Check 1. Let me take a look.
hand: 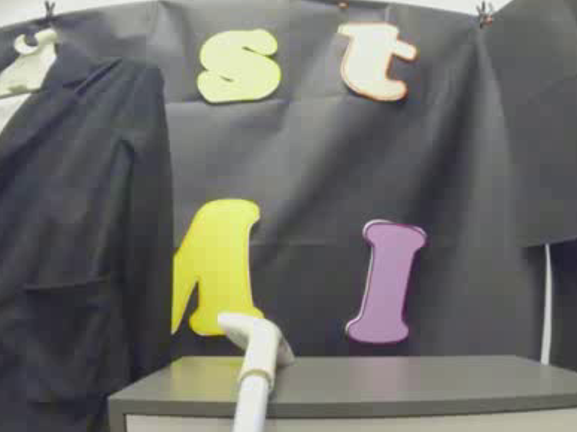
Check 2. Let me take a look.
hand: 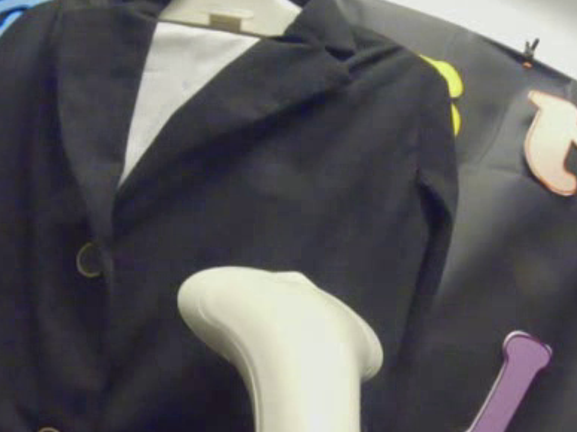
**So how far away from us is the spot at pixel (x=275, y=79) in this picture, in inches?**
10.3 in

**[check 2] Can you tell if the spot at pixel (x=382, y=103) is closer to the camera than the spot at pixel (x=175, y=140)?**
no

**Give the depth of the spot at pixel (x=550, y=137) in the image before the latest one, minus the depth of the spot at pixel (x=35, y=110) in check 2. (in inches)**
21.4 in

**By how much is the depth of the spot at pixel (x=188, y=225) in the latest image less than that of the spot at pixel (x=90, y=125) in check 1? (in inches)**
12.5 in

